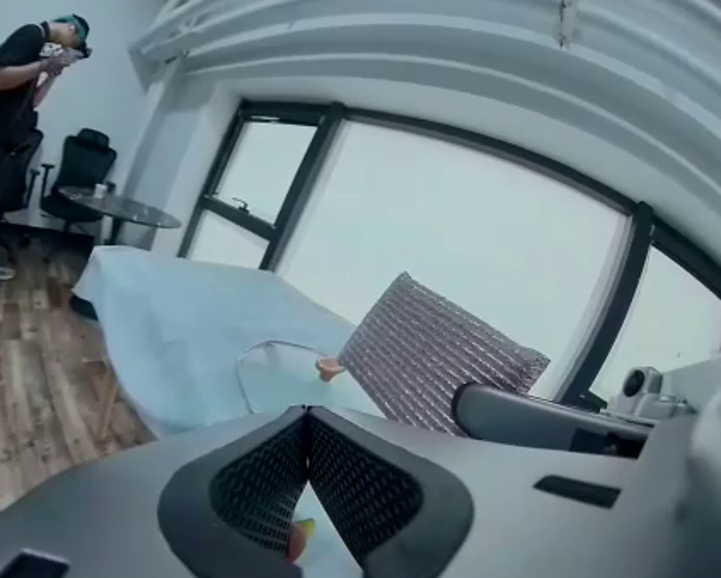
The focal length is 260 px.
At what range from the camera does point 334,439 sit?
84 millimetres

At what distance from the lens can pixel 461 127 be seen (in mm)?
1162

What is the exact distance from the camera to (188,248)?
184.7 centimetres

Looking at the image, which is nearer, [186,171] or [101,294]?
[101,294]

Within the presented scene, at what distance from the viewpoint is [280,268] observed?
61.27 inches

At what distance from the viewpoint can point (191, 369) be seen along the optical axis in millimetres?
324

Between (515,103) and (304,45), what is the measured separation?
120.8 cm

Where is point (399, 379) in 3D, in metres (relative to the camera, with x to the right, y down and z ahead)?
(0.027, 0.060, 0.171)

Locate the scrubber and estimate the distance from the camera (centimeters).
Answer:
(445, 352), 16.3 centimeters

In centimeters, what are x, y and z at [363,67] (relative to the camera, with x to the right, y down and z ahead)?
(6.6, -108.6, 104.4)

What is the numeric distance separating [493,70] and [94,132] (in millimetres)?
3001

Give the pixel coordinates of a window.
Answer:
(445, 248)

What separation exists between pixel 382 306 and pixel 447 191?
123.8 cm

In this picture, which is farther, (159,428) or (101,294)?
(101,294)

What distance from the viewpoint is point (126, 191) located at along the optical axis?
1660 mm

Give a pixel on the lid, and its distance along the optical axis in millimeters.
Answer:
[273,367], 449 millimeters

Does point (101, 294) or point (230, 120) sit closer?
point (101, 294)

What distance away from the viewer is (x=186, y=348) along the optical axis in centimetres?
34.9

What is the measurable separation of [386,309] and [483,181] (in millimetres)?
1276

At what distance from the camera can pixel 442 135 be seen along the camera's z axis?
4.003ft
